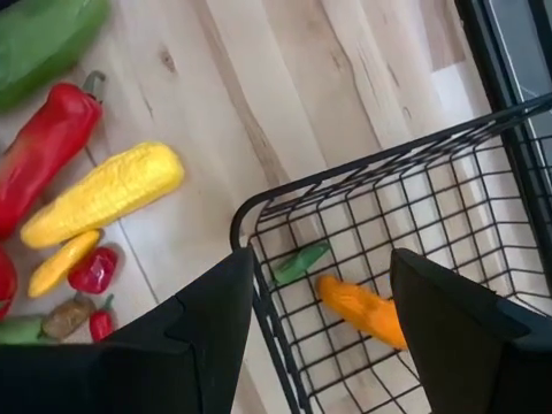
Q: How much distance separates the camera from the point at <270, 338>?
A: Approx. 19.6 cm
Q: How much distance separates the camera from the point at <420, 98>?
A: Approx. 34.5 cm
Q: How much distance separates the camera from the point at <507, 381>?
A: Approx. 6.0 cm
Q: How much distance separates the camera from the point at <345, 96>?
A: Approx. 33.1 cm
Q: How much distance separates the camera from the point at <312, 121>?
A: Approx. 32.5 cm
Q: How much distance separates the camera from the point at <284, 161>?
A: Approx. 32.1 cm
